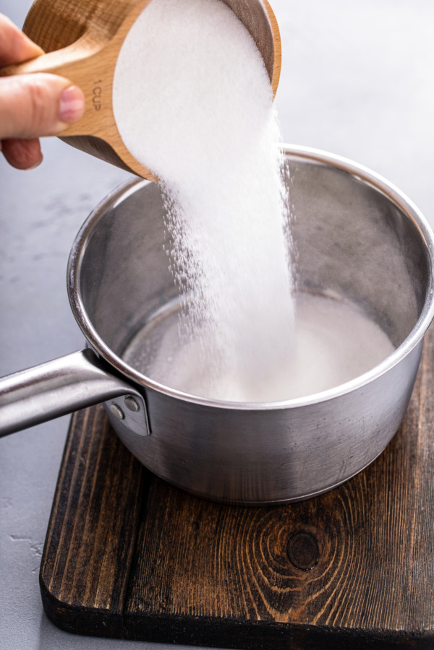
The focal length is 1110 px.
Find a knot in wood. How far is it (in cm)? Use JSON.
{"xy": [303, 550], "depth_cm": 43.7}
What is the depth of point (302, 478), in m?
0.431
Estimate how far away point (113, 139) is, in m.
0.416
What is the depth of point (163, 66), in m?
0.436
